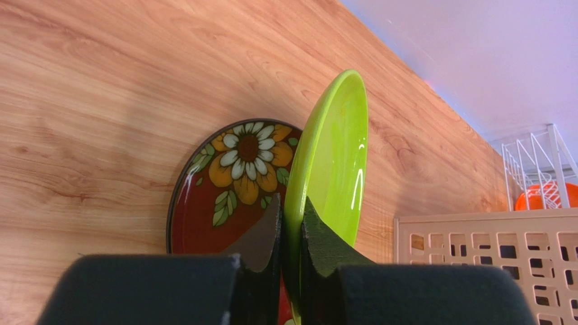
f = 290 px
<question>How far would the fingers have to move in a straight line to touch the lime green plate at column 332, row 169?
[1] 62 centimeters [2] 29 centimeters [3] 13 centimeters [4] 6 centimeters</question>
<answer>4</answer>
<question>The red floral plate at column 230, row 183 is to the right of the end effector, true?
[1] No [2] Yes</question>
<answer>1</answer>
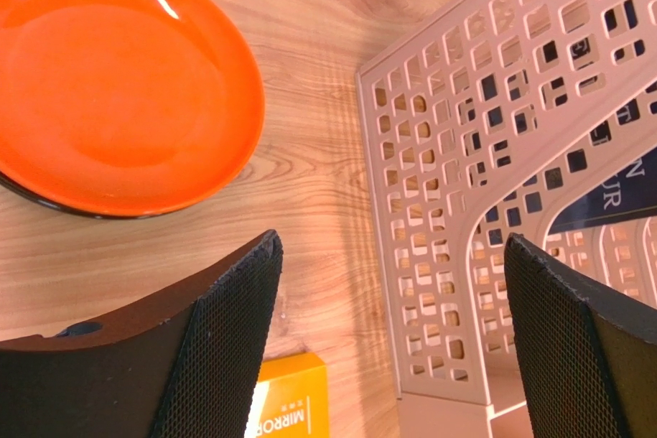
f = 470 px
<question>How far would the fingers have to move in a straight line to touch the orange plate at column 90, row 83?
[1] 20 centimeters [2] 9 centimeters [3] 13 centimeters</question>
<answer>1</answer>
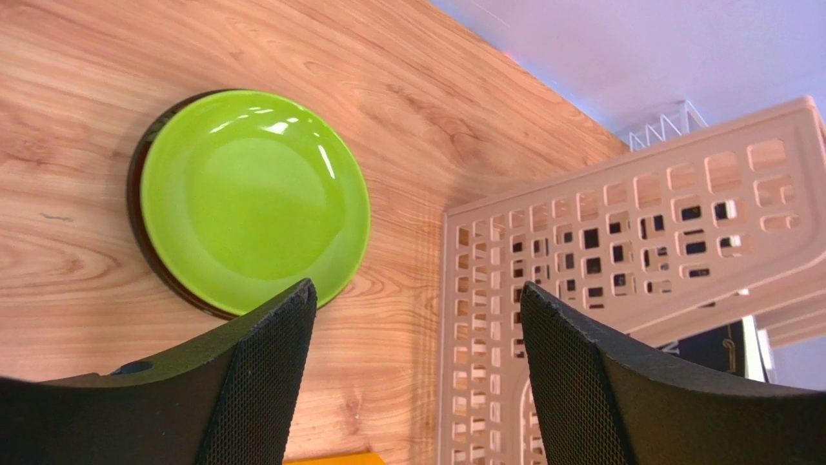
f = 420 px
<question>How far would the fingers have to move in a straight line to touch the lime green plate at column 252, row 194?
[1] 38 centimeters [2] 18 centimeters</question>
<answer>2</answer>
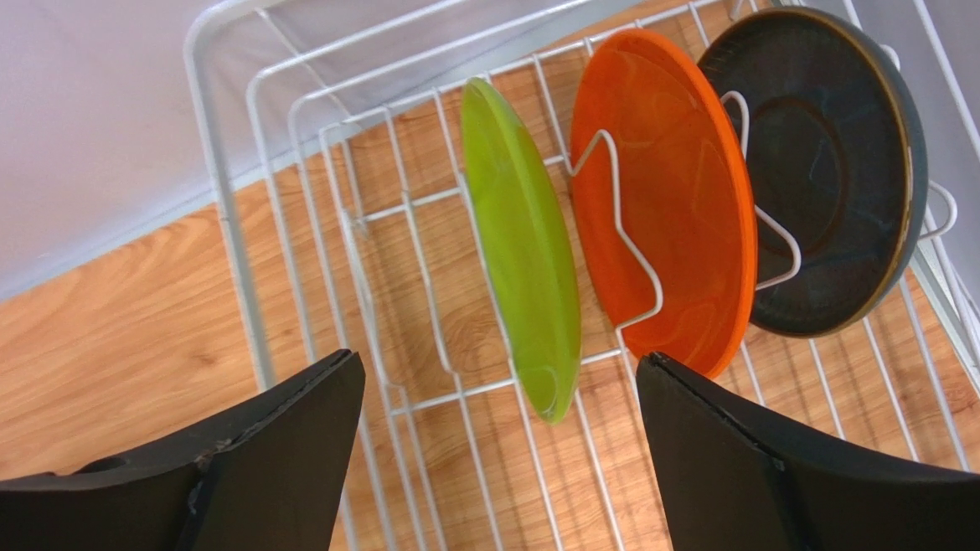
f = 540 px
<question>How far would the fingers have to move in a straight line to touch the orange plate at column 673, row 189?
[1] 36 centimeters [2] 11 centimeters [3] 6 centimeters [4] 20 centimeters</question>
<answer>2</answer>
